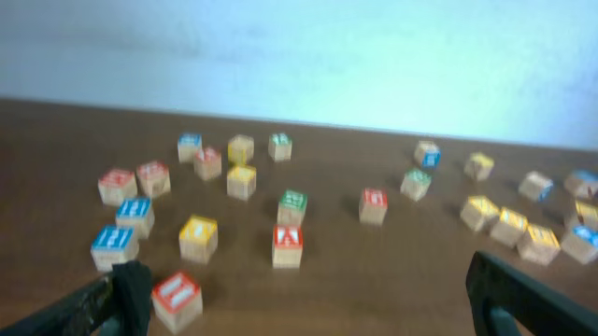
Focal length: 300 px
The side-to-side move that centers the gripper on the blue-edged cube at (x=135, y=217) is 17.3 centimeters left.
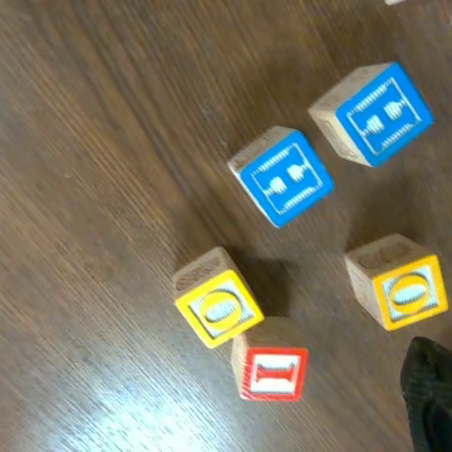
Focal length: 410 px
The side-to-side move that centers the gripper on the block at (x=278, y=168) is 4.2 centimeters right.
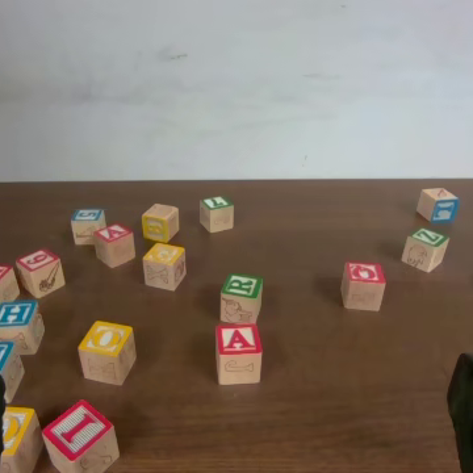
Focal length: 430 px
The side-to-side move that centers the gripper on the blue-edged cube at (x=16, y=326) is 14.5 centimeters left.
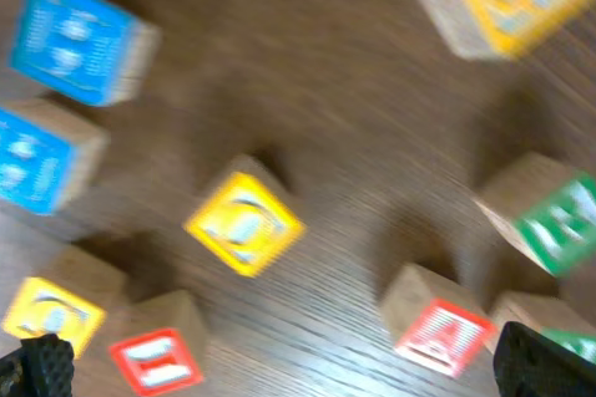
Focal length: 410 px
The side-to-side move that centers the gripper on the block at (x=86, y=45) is 5.7 centimeters left.
